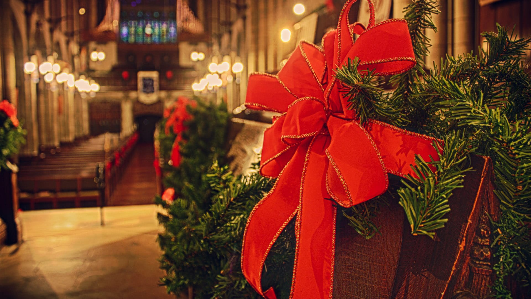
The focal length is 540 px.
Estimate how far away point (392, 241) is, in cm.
85.2
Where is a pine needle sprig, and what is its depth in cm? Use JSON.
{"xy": [434, 187], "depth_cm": 78.9}
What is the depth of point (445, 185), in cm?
79.0
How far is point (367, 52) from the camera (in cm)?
83.7
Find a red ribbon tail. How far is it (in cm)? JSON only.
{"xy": [271, 220], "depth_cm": 90.9}
